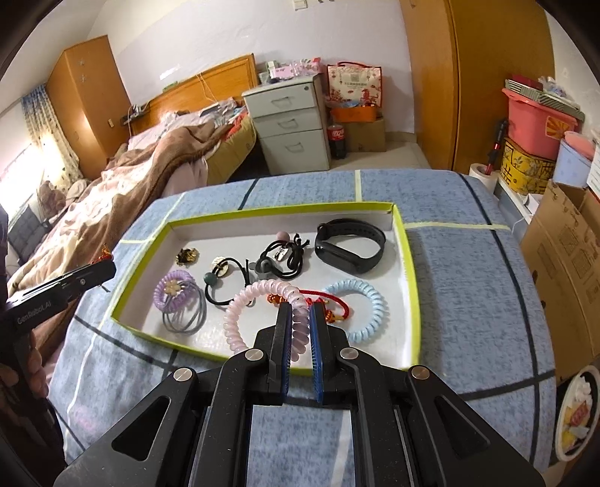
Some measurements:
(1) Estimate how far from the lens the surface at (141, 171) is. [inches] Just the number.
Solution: 36.3
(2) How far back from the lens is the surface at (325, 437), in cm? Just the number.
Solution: 11.3
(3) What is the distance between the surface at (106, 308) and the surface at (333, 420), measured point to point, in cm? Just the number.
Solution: 31.2
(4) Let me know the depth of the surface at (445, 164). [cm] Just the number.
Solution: 83.6
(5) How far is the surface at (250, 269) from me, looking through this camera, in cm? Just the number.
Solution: 22.2
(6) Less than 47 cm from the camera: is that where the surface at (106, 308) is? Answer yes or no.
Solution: Yes.
